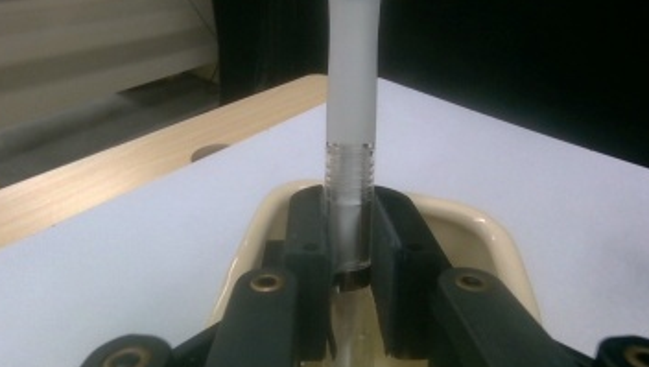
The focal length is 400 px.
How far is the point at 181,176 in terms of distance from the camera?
317mm

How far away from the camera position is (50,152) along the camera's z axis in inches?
57.17

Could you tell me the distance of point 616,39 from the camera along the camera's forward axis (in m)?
0.541

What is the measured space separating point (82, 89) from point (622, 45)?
1.449m

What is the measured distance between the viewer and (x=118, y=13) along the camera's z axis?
1.332m

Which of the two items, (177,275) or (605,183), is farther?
(605,183)

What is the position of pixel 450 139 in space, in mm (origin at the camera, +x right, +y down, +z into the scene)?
(124, -43, 403)

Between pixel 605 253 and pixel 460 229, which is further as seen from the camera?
pixel 605 253

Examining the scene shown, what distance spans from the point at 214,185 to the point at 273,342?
267mm

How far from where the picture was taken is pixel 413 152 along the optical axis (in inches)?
14.86

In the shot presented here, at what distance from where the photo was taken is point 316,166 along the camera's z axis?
1.129ft

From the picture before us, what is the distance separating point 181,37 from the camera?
1.581m

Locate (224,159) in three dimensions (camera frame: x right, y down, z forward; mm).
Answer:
(-86, -20, 341)

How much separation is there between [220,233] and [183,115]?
1636 millimetres

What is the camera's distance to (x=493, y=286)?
0.070 metres

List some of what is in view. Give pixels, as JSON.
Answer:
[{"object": "pen", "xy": [351, 113]}]

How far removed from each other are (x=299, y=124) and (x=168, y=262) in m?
0.206

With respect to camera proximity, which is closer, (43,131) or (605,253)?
(605,253)
